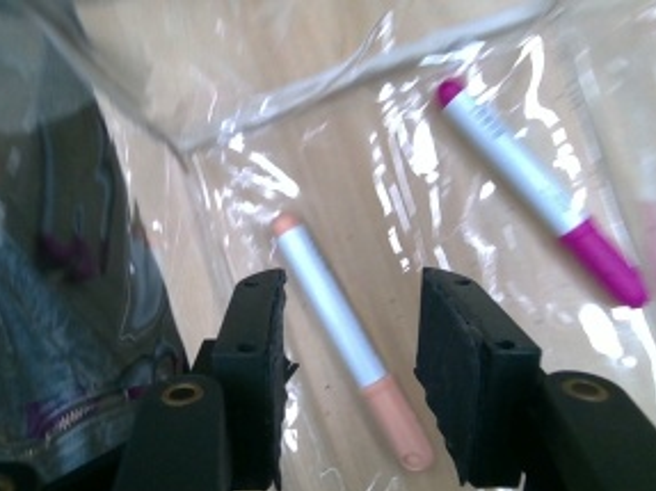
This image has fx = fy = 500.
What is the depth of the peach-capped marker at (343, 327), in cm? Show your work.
Real size ≈ 14.2 cm
Opposite edges: (280, 215), (424, 469)
Size in the image = sqrt((424 - 280)^2 + (469 - 215)^2) = 292 px
Depth = focal length * real size / size in the image = 500 * 14.2 / 292 = 24.3 cm
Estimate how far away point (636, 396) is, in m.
0.231
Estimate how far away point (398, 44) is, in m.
0.246
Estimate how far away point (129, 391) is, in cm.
28.1
